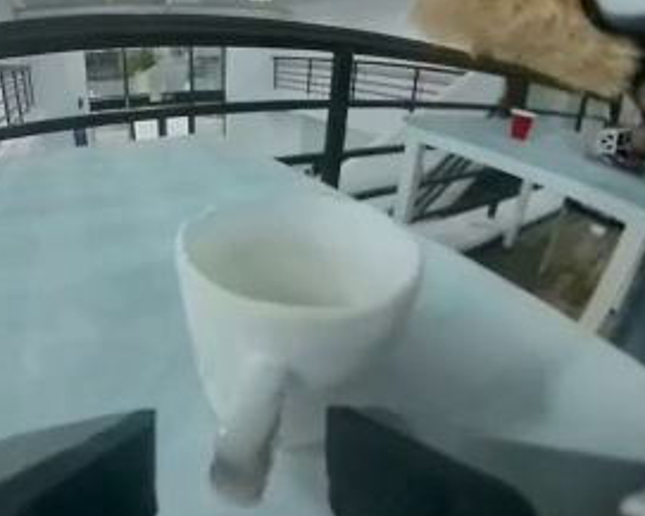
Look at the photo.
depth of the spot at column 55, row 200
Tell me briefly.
Depth: 0.340 m.

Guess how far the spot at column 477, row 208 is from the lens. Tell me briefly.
Approximately 2.461 m.

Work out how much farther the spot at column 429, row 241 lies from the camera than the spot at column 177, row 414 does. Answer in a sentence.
It's 0.208 m deeper.

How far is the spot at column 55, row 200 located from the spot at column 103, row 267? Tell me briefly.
Looks like 0.180 m.

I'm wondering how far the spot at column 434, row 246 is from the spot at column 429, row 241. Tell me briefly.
Approximately 0.008 m.

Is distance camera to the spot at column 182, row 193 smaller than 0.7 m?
yes

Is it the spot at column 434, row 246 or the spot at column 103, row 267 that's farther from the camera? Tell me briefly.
The spot at column 434, row 246, I'd say.

